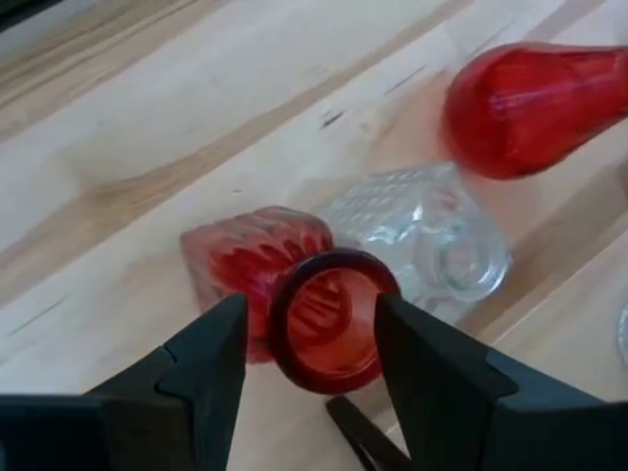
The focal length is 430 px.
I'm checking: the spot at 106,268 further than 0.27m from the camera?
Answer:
nope
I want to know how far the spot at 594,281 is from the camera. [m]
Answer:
approx. 0.229m
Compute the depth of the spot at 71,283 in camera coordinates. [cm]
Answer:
approx. 18.0cm
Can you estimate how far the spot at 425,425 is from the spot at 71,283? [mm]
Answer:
approx. 164mm
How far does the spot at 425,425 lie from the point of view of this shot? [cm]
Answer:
approx. 8.0cm
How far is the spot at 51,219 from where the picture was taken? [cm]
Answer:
approx. 17.6cm
